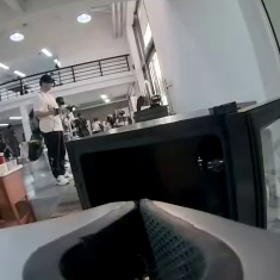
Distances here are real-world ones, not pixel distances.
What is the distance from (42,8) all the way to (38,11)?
0.062 m

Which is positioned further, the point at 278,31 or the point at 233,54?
the point at 233,54

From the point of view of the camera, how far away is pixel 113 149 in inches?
17.53

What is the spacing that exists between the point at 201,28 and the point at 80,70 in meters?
3.246

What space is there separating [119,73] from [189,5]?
2.689 metres

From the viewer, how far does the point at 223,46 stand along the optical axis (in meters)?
1.406

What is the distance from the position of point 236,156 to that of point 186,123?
11.4 centimetres

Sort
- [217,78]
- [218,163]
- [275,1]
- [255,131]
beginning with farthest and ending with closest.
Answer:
[217,78] → [275,1] → [218,163] → [255,131]

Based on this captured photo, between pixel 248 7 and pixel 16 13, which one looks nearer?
pixel 248 7

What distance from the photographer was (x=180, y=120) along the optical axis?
13.86 inches

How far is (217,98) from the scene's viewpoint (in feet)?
5.853

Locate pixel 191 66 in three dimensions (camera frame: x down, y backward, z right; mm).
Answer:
(-953, -2181, 678)

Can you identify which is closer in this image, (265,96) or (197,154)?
(197,154)

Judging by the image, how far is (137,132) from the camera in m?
0.392

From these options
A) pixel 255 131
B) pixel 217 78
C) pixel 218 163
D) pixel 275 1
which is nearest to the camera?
pixel 255 131

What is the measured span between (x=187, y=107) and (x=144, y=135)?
247.4cm

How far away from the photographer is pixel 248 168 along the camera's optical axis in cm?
26.6

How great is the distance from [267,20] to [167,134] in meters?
1.455

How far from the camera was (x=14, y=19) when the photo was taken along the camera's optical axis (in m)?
1.888

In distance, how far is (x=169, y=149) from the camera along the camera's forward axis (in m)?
0.408

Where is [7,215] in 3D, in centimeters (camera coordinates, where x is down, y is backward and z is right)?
(103.3, -201.5, -170.7)

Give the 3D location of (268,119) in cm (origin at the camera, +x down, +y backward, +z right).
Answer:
(-3.0, -28.2, 22.9)

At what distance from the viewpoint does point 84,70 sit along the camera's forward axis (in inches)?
159.48
